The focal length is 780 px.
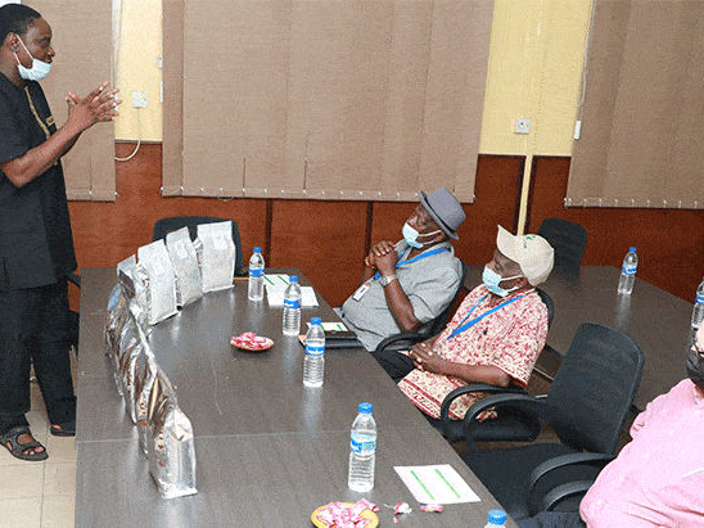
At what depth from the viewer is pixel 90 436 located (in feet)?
7.01

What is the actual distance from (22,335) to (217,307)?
3.19ft

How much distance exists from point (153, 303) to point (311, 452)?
46.1 inches

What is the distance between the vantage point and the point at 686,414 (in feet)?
6.90

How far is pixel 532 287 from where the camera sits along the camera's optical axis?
3194mm

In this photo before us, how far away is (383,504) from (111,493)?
65 centimetres

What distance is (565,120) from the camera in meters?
5.44

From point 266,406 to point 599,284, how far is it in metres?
2.63

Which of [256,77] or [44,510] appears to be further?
[256,77]

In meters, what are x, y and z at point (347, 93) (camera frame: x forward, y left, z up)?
(4.98, 0.03, 1.09)

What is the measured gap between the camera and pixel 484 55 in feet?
16.7

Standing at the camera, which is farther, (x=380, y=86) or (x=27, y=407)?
(x=380, y=86)

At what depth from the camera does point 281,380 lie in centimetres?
263

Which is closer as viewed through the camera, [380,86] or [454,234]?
[454,234]

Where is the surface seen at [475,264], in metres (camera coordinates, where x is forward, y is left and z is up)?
(5.55, -0.89, 0.00)

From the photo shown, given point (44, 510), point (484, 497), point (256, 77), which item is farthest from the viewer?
point (256, 77)

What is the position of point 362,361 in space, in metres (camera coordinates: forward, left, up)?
(2.86, -0.04, -0.36)

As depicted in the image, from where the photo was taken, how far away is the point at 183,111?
4775 mm

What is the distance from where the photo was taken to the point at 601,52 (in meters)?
5.28

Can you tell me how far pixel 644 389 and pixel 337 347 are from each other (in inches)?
45.6

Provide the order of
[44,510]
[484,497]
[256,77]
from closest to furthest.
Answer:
[484,497], [44,510], [256,77]

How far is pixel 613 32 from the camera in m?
5.26

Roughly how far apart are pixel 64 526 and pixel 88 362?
840 millimetres
